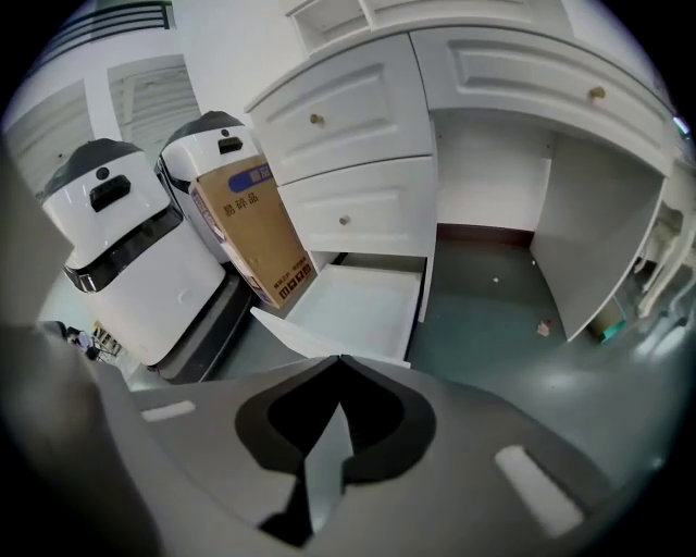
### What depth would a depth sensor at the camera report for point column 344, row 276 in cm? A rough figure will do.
55 cm

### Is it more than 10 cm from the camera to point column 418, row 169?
Yes

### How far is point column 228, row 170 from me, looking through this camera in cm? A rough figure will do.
46 cm

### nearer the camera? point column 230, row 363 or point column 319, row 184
Point column 319, row 184

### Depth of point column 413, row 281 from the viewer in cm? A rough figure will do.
43 cm

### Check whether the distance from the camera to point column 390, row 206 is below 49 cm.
Yes

